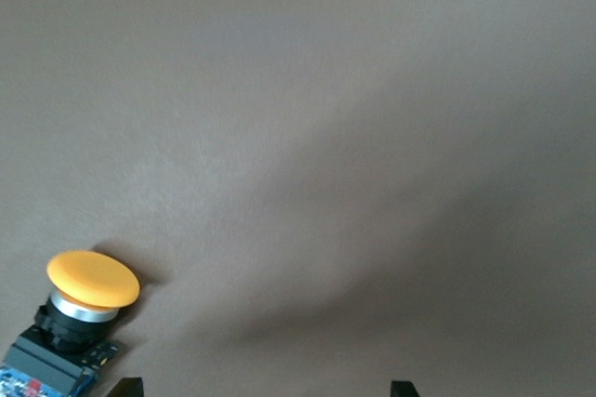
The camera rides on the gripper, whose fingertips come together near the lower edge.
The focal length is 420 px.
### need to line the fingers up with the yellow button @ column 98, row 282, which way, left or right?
Confirmed: left.

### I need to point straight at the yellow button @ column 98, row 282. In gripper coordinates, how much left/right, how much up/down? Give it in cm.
It's 7.4cm left and 3.8cm up.

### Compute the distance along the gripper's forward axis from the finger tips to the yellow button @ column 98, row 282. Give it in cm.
1.9cm ahead.

